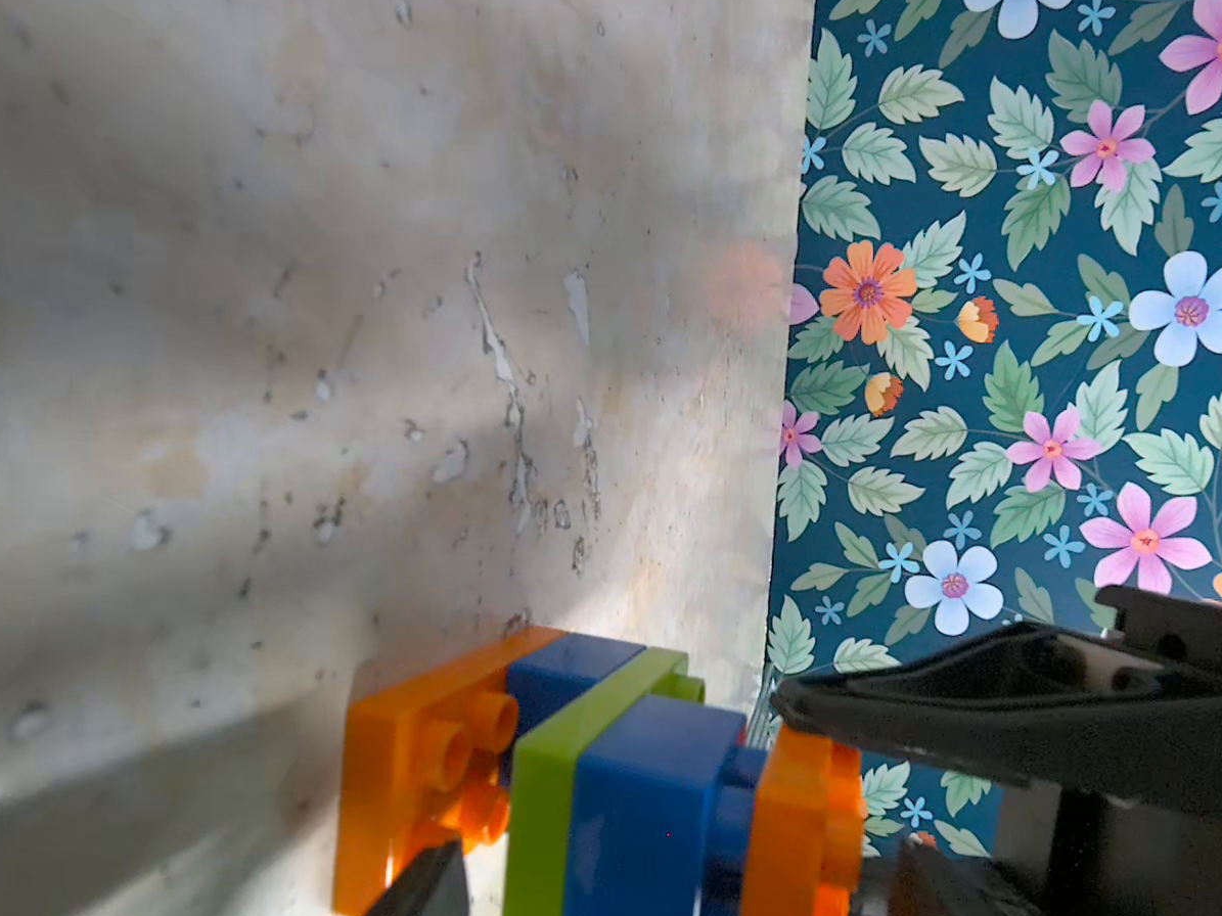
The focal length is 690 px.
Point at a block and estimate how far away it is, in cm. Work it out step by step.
Position in the image: (665, 782)
Edges: (568, 845), (740, 873)
Apparent span = √((740 − 568)² + (873 − 845)²) = 174 px
Actual span ≈ 2.3 cm
Depth = focal length × actual span / apparent span = 690 × 2.3 / 174 = 9.1 cm
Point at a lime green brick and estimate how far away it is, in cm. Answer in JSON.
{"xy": [549, 752], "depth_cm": 9.0}
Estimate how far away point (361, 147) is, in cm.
9.8
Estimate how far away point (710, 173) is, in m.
0.291
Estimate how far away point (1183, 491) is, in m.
0.627
